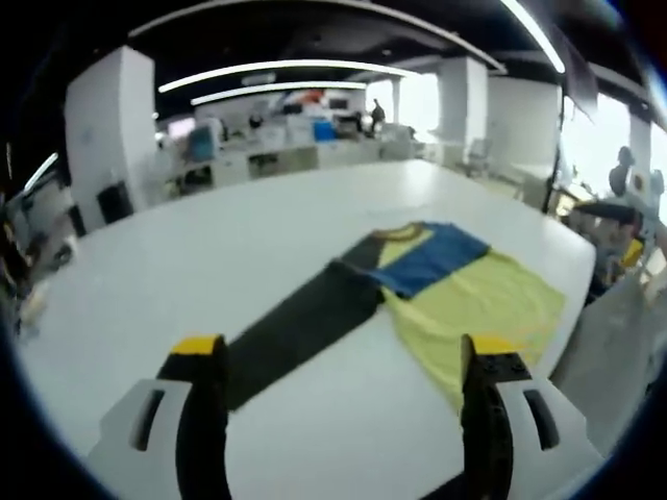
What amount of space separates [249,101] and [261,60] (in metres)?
1.886

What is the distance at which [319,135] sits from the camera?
2397 millimetres

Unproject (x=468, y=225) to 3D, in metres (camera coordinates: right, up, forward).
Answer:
(0.366, 0.053, 0.564)

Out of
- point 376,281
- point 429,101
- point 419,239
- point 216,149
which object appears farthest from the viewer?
point 429,101

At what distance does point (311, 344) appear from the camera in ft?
0.915

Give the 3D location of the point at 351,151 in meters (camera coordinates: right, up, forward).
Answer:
(0.119, 1.086, 2.456)

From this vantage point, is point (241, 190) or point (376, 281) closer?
point (376, 281)

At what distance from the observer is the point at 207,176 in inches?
141.42

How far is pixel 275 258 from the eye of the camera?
45.1cm

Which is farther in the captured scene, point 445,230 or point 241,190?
point 241,190

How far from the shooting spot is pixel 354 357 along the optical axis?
26.2 centimetres

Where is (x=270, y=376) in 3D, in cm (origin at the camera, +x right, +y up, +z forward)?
(-8.9, -16.7, 23.2)

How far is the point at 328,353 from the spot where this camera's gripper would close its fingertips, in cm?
17.3

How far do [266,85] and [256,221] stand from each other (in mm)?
6539

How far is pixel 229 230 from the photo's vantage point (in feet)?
1.848

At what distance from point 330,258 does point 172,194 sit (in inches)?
183.81

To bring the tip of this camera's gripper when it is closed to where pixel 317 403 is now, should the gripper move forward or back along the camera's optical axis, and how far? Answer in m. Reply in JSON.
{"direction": "forward", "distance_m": 0.082}

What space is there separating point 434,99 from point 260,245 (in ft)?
18.227

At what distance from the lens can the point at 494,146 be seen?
150.74 inches

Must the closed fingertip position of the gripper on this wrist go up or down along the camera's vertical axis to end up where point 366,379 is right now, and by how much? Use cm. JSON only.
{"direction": "down", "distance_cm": 11.5}

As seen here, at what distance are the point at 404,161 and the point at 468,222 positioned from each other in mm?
812

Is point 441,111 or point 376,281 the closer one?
point 376,281

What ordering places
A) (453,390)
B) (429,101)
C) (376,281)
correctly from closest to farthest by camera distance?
(453,390)
(376,281)
(429,101)

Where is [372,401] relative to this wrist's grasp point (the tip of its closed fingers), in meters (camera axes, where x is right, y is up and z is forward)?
(0.038, -0.132, 0.083)

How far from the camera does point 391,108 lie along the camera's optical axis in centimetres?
537.1

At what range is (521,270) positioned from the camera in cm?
37.7

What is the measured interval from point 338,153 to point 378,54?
397.1 centimetres
